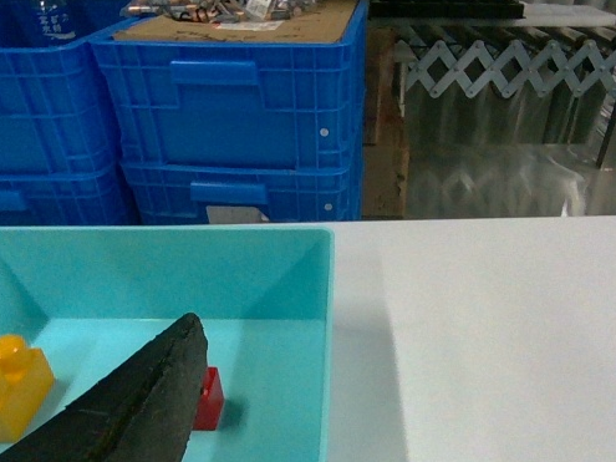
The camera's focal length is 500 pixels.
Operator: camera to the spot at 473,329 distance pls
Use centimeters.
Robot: about 45.8 cm
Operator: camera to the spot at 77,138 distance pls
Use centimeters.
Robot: about 64.9 cm
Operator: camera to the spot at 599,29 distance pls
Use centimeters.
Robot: about 150.8 cm
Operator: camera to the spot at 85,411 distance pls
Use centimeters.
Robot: about 7.1 cm
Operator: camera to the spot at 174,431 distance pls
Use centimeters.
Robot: about 8.1 cm
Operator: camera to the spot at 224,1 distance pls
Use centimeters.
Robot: about 78.4 cm
